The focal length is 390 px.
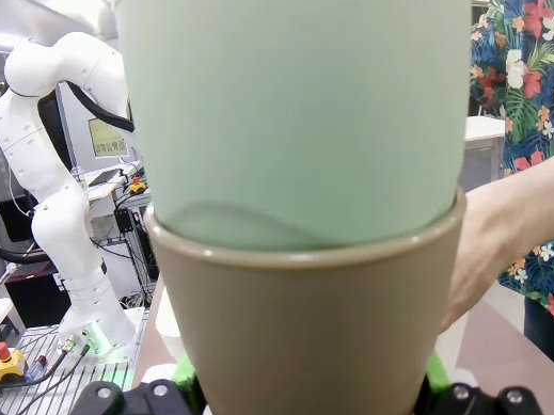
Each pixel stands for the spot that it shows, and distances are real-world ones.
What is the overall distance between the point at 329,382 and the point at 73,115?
11.927 feet

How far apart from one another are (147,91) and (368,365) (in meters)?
0.067

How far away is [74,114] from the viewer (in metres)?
3.066

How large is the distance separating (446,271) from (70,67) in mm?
843

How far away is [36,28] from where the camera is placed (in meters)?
3.669

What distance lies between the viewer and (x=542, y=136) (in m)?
0.496

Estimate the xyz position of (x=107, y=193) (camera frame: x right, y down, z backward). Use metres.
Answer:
(-1.071, -0.092, -2.263)

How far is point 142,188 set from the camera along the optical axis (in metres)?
2.323

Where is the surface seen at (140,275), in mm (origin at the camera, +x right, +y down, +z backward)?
(-900, 444, -2389)

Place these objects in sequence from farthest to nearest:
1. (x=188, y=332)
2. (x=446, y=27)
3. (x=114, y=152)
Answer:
(x=114, y=152) → (x=188, y=332) → (x=446, y=27)

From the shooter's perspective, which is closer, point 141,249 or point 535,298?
point 535,298

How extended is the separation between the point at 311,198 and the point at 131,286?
105.01 inches

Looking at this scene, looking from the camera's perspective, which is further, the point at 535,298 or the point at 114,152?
the point at 114,152

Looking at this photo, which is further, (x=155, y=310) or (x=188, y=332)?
(x=155, y=310)

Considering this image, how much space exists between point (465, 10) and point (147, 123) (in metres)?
0.063

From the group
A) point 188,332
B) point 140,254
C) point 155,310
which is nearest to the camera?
point 188,332

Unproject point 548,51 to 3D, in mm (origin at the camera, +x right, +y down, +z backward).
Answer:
(412, -243, -450)

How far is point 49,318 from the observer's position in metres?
2.002

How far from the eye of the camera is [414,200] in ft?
0.210

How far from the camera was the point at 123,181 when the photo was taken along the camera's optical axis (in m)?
2.521

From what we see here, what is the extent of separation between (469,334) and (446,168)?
55.6cm

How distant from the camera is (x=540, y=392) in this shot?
0.370 m

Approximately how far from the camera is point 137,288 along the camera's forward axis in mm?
2477
